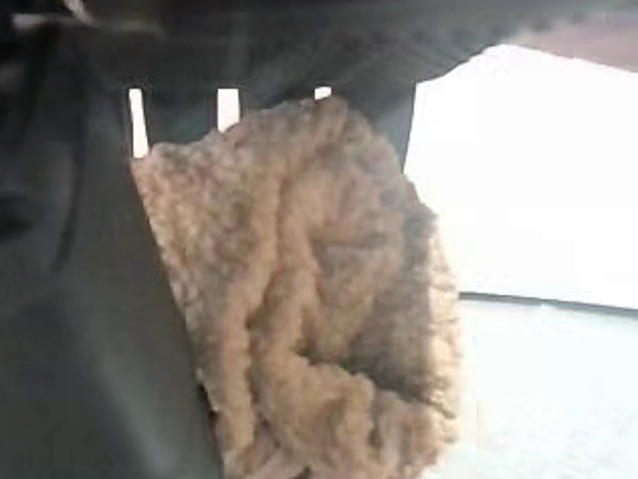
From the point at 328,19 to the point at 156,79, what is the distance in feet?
0.071

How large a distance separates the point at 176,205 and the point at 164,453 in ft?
0.108

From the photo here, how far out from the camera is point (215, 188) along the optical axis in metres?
0.084

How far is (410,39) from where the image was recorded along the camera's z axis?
0.227ft

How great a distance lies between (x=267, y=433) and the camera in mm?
84

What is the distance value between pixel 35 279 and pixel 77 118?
0.016m

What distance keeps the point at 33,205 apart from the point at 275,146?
0.041 m

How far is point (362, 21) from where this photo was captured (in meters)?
0.063

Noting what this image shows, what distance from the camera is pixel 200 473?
78mm

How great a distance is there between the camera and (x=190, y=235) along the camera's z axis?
0.082 m

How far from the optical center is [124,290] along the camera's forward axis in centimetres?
6.1

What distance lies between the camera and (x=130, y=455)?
0.224 ft

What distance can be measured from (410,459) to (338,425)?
11 millimetres

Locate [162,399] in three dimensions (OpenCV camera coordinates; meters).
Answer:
(-0.018, 0.019, 0.069)

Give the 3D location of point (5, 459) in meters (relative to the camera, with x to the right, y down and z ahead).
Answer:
(-0.035, 0.025, 0.063)

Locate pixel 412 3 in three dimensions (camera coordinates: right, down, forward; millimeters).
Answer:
(9, -22, 62)

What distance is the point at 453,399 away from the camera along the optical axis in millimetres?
87
